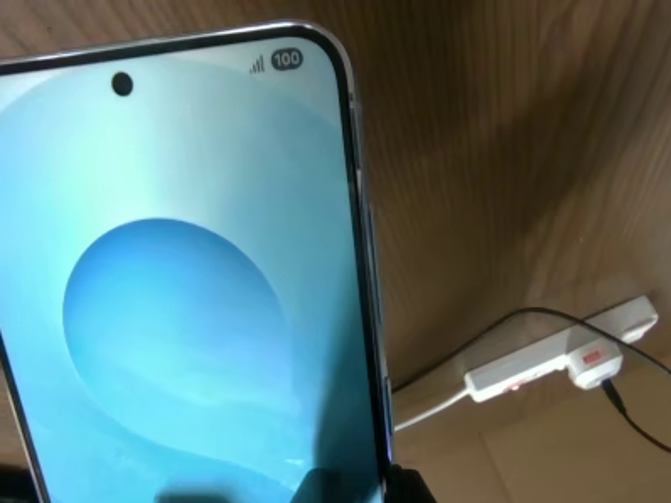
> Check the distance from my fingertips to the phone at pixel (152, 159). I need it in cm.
approx 6.5 cm
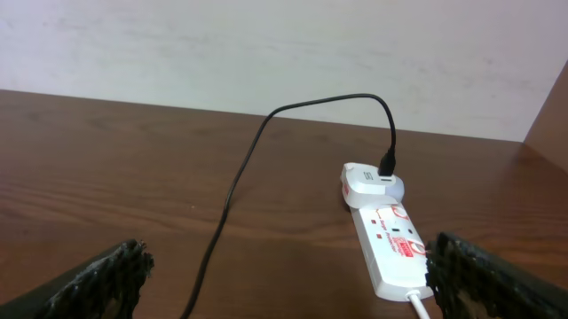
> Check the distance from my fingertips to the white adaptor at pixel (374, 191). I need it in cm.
approx 25.7 cm
